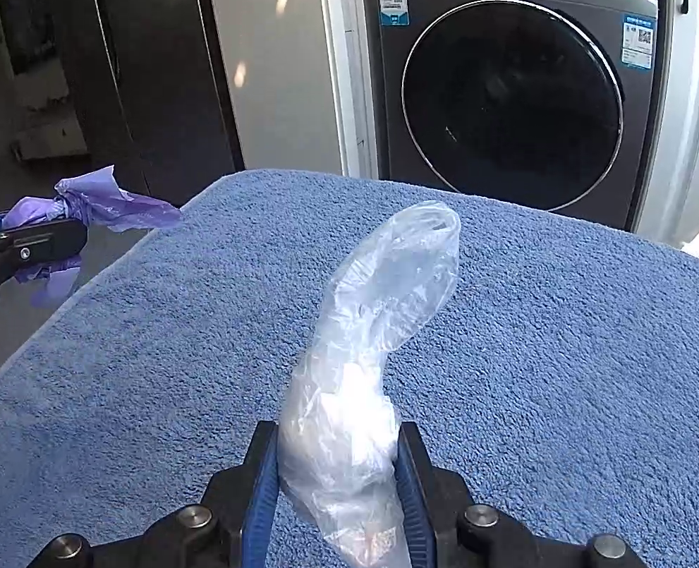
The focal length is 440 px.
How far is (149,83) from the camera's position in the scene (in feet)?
3.974

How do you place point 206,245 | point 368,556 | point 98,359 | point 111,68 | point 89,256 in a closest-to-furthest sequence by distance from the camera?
point 368,556 → point 98,359 → point 206,245 → point 111,68 → point 89,256

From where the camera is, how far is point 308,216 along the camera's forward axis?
1.405 ft

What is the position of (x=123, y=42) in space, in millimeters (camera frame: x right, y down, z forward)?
(-737, -827, 1146)

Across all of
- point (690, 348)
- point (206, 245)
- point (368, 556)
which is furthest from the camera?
point (206, 245)

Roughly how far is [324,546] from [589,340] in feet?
0.709

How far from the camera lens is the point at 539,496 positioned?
0.614 ft

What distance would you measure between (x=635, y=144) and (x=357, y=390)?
2.954 ft

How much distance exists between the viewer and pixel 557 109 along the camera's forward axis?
751 mm

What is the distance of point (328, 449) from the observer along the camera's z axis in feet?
0.314

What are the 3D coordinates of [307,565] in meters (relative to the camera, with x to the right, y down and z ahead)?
(-0.019, 0.131, 0.172)

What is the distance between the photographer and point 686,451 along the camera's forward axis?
0.186 meters

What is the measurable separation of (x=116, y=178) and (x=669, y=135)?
6.238 ft

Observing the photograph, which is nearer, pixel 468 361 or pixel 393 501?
pixel 393 501

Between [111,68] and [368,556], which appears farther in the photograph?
[111,68]

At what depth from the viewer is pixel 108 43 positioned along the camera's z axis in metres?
1.176

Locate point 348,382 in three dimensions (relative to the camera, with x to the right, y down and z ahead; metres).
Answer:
(0.000, 0.025, 0.106)

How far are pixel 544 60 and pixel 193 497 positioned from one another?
87.9 cm

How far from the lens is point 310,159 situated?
1061 millimetres

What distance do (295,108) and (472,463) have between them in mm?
955

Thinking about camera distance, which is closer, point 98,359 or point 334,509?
point 334,509

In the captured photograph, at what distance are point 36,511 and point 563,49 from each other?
0.973 m

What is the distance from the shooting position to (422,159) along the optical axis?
3.210ft
